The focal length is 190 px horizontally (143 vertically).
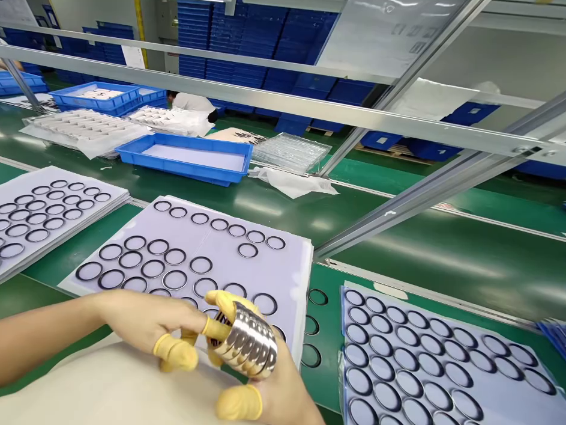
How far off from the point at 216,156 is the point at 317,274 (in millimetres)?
765

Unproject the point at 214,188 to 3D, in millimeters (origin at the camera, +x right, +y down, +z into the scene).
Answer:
(-338, -168, 926)

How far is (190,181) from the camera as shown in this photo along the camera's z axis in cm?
87.1

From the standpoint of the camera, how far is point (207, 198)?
0.99 metres

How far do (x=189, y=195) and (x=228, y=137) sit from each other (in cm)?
59.0

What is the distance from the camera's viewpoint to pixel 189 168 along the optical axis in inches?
27.87

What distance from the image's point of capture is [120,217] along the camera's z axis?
1.877 ft

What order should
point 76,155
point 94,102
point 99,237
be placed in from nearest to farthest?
point 99,237
point 76,155
point 94,102

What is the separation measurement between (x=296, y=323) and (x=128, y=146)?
3.289 feet

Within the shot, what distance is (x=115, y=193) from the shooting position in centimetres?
54.5

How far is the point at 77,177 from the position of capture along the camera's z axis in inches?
20.82

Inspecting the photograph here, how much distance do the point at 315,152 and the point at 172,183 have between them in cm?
89.0

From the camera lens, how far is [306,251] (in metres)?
0.60

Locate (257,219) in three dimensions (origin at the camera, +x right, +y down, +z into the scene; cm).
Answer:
(-17.4, 6.0, 135.4)

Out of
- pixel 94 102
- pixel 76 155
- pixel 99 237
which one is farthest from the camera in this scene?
pixel 94 102

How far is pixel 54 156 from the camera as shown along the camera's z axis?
0.65 m

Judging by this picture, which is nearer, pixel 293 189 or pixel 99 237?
pixel 99 237

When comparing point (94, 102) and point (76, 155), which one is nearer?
point (76, 155)

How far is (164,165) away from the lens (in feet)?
2.23

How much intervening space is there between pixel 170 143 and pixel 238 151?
0.39m

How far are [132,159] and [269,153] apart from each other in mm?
730

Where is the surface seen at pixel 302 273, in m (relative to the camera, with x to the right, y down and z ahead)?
(0.043, 0.207, 0.543)
